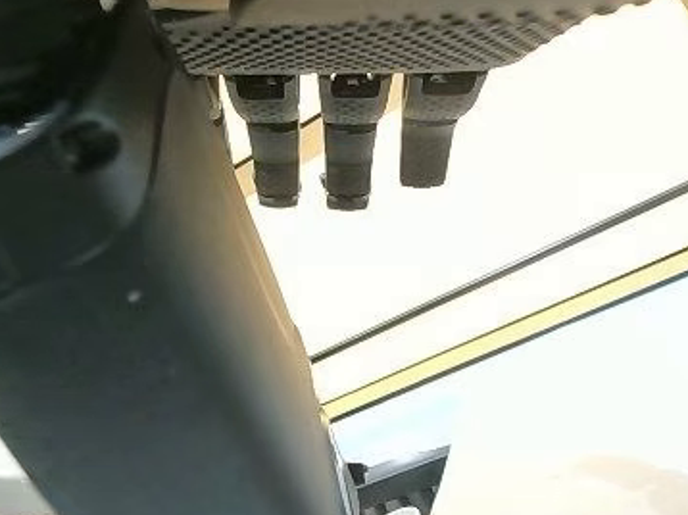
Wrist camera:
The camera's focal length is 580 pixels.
Depth-wise, of the spot at pixel column 233, row 81 and the spot at pixel column 279, row 354, the nearer is the spot at pixel column 279, row 354.
The camera depth at the spot at pixel column 346, row 114 is 6 inches.
The camera sees the spot at pixel column 27, row 494 at a depth of 7 inches.
